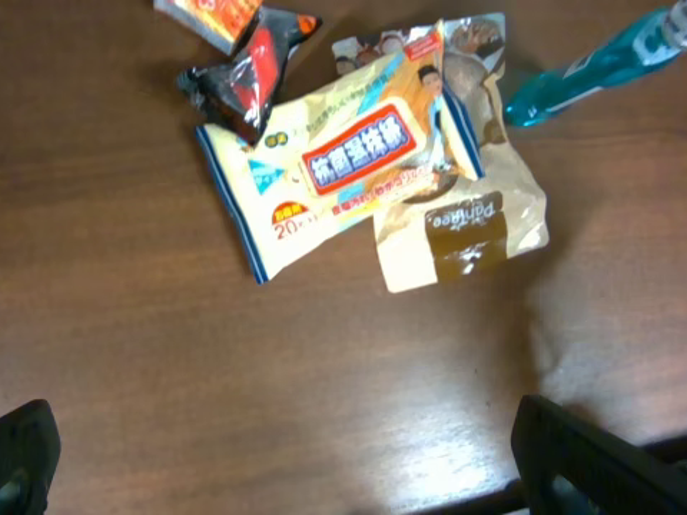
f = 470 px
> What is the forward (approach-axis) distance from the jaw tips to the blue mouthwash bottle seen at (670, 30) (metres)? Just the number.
0.277
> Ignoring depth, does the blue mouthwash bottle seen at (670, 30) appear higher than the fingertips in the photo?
yes
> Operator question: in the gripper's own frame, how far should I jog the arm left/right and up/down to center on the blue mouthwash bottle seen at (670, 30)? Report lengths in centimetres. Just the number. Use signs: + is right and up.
[+25.8, +7.3]
